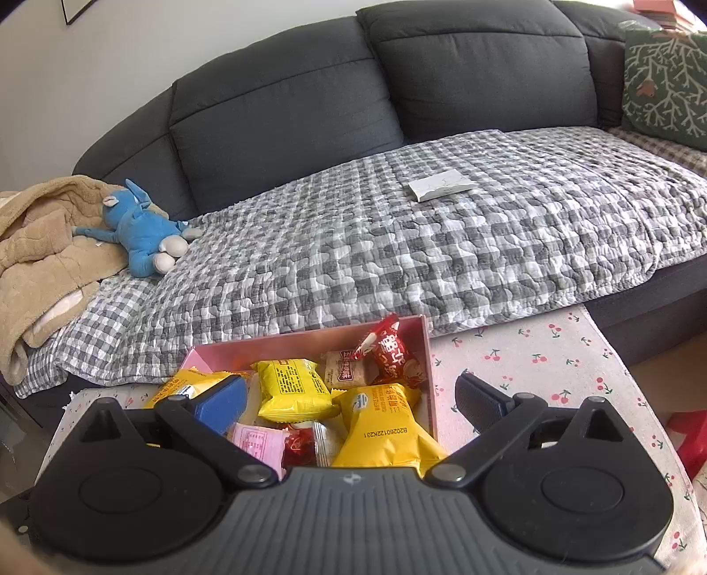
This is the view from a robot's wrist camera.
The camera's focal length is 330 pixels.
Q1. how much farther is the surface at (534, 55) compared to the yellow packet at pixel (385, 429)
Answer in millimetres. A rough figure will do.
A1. 365 mm

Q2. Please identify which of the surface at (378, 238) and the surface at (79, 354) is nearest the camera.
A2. The surface at (378, 238)

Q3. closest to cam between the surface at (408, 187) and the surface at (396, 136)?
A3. The surface at (408, 187)

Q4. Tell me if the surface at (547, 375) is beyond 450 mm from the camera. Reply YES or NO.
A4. NO

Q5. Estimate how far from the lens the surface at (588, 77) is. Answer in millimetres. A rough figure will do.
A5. 540 mm

